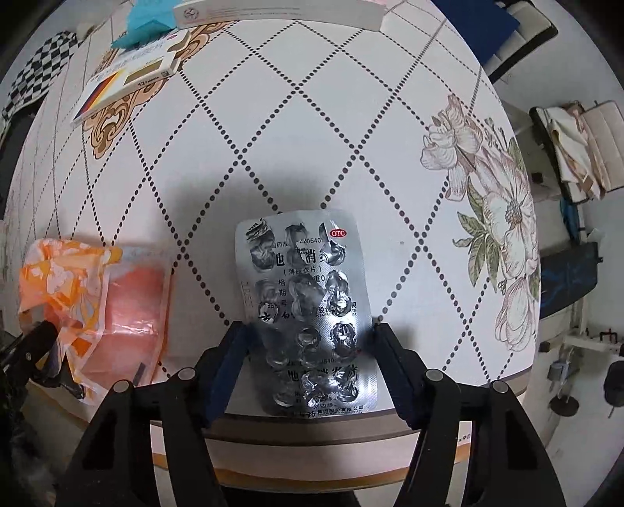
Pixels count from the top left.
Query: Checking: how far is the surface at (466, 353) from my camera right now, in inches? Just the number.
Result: 4.5
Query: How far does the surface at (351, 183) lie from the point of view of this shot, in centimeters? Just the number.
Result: 11.6
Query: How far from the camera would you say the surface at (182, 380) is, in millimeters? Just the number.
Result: 68
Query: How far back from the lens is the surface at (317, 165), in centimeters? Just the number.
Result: 11.6
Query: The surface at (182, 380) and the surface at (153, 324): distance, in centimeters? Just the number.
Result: 5.4
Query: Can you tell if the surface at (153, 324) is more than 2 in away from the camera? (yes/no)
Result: Yes
